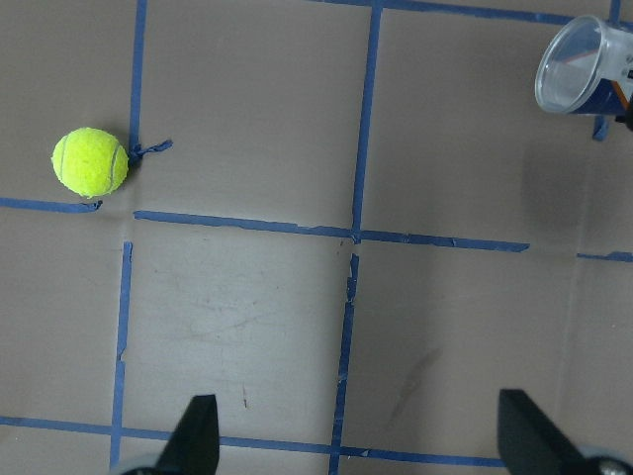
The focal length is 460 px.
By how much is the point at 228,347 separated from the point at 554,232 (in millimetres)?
370

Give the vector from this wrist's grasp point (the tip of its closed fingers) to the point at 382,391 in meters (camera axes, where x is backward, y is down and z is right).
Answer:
(-0.339, 0.110, 0.055)

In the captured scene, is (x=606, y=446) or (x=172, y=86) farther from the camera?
(x=606, y=446)

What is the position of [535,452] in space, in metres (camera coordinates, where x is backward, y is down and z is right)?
(-0.120, 0.057, 0.056)

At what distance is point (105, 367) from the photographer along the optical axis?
497 mm

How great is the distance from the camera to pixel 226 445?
1.651ft

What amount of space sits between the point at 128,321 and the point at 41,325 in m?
0.095

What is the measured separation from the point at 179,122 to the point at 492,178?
0.333 m

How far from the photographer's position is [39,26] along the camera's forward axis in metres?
0.469

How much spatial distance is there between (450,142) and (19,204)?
1.508 feet

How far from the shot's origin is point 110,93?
47.4 cm

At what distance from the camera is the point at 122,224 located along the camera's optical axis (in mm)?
485

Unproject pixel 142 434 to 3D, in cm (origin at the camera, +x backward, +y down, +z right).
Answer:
(-50.2, 21.8, -19.6)

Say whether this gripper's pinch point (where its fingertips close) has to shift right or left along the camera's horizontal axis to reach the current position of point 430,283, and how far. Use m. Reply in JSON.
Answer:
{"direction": "right", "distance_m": 0.106}

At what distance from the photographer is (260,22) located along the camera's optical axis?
1.541 ft

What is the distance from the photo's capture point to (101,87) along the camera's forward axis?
0.474 meters

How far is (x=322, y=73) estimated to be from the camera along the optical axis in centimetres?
47.4

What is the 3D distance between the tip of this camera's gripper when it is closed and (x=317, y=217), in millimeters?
335

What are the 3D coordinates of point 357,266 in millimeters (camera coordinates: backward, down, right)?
(-489, 32, 39)

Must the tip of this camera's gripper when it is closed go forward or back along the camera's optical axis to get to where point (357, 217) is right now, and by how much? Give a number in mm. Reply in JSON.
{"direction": "forward", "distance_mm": 325}

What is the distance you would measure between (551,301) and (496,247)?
0.084 metres

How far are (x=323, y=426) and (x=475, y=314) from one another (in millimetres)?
205

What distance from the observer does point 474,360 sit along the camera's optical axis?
1.631 feet
